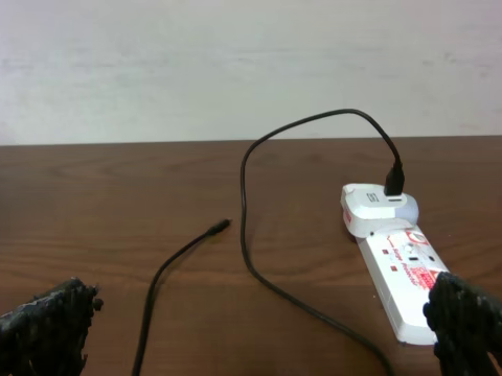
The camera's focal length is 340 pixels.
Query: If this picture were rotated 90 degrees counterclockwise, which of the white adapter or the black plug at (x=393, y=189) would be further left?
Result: the black plug
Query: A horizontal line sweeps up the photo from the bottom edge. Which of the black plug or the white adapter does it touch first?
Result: the white adapter
